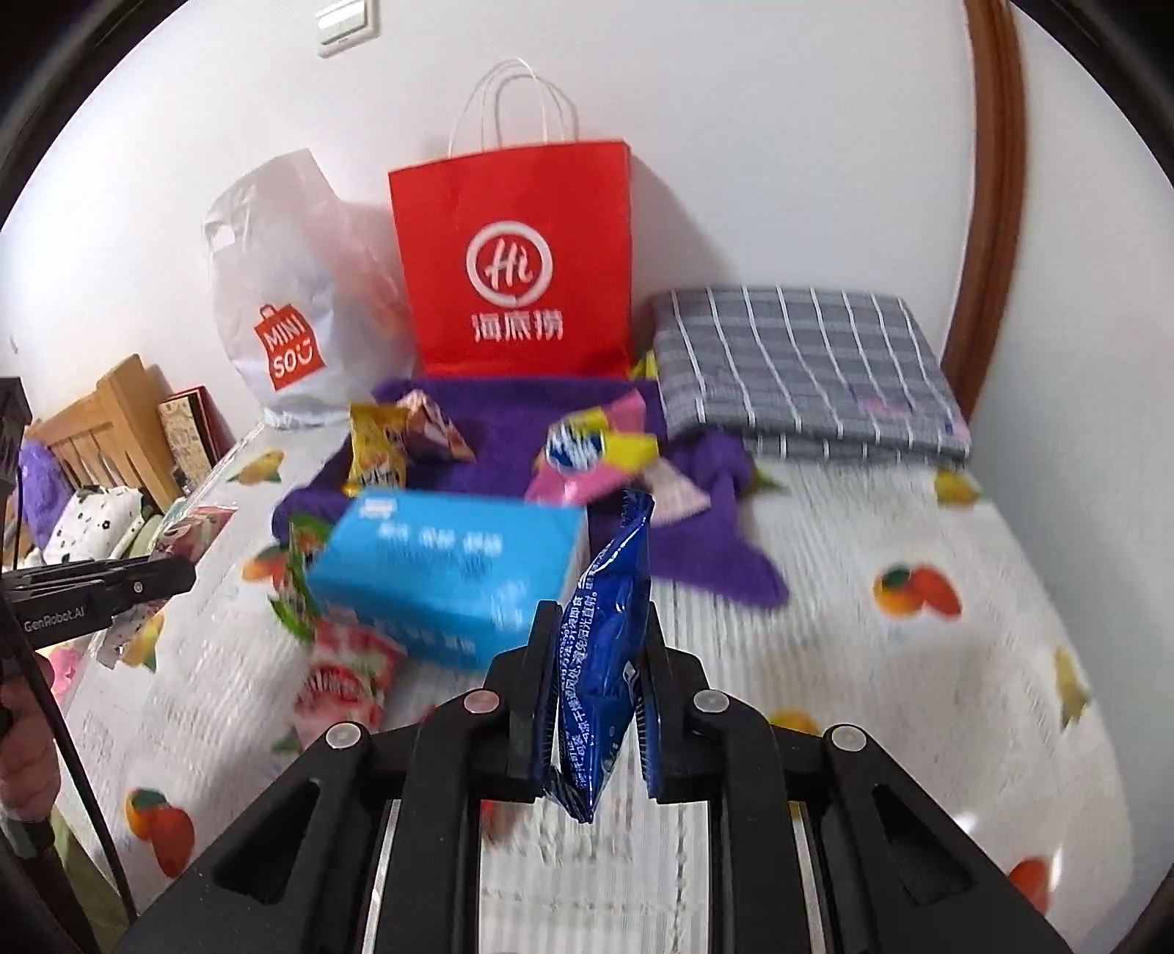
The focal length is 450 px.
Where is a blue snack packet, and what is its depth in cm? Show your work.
Location: (601, 637)
Opposite edges: (557, 650), (636, 659)
Apparent size = sqrt((636 - 557)^2 + (659 - 650)^2) = 80 px
Real size ≈ 1.7 cm
Distance from the camera = focal length * real size / apparent size = 450 * 1.7 / 80 = 9.6 cm
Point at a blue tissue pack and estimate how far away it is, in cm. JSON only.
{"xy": [450, 574], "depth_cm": 21.7}
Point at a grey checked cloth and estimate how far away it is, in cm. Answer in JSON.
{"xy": [833, 376], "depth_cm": 40.9}
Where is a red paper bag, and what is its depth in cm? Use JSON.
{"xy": [515, 243], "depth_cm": 36.1}
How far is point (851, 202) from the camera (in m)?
0.383
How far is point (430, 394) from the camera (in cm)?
45.3
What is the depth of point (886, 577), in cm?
27.3
